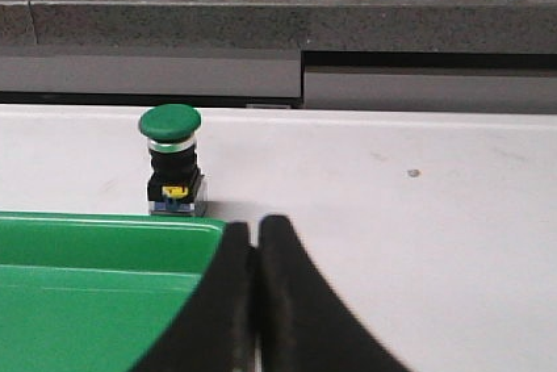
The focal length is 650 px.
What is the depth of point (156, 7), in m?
0.52
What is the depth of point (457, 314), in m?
0.35
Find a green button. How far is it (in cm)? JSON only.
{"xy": [168, 122], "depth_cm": 38.7}
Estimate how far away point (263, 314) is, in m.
0.09
